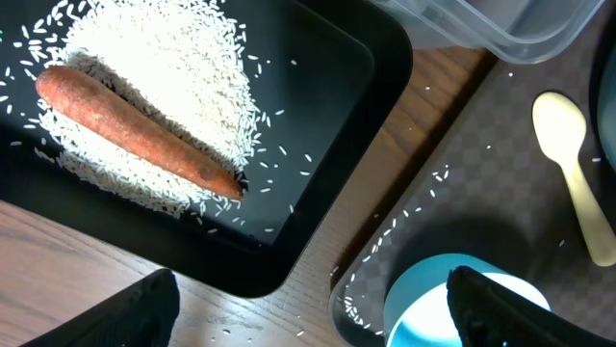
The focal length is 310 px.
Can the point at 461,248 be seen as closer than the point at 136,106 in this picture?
No

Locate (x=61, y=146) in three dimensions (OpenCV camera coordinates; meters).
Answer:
(-0.162, -0.018, 0.201)

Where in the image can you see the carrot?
[134, 131]

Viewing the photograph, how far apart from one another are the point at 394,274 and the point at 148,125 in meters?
0.21

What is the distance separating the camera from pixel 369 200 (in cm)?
23.3

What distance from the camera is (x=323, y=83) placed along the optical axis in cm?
20.3

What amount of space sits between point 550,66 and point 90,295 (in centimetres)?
37.5

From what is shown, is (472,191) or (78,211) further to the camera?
(472,191)

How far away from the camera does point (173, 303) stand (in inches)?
3.79

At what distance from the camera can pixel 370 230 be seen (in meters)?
0.24

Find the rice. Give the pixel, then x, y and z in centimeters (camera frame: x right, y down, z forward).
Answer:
[173,67], at (-8.4, -6.6, 19.2)

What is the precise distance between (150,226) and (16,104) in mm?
110

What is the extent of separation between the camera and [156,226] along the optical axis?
21.5cm

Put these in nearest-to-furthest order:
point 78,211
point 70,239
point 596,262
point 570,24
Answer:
point 570,24
point 78,211
point 70,239
point 596,262

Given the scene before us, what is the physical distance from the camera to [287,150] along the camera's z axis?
0.703 ft

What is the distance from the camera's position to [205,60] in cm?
19.3

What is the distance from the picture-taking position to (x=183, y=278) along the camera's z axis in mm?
241

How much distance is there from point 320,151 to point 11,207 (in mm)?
218

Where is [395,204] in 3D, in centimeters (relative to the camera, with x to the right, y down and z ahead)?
(6.3, 2.3, 23.3)

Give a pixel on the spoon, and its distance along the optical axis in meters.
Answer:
(577, 184), 0.237 meters
